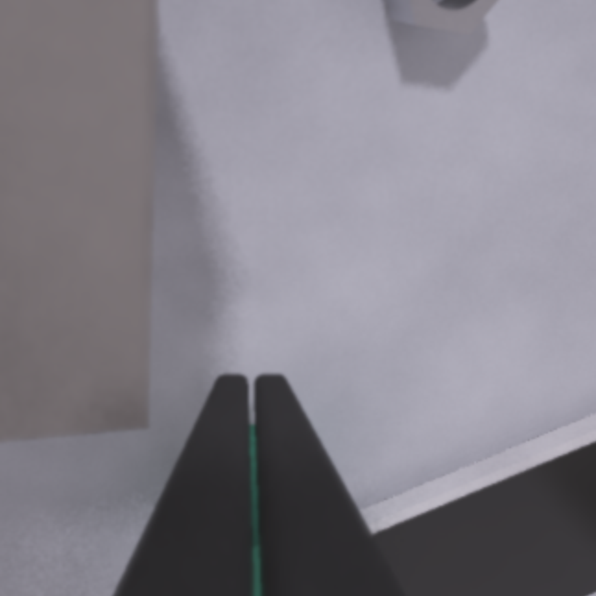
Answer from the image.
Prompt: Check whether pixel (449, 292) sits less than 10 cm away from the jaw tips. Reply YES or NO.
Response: YES

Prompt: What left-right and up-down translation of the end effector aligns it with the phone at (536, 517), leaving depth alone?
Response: right: 8.0 cm, down: 5.9 cm

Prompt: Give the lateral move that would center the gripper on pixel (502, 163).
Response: right: 5.5 cm

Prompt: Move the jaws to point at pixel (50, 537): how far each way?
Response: left: 4.7 cm, down: 4.5 cm

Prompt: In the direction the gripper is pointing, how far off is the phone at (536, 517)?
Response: 3.6 cm

